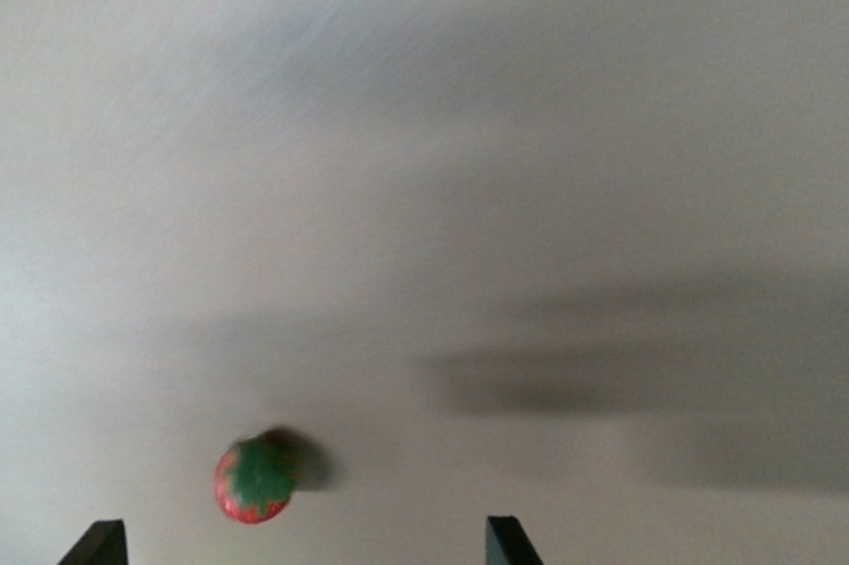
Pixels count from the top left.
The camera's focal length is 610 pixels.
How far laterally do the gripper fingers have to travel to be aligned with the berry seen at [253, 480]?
2.3 cm left, approximately.
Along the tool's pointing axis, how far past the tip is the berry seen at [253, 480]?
Around 6.0 cm forward.
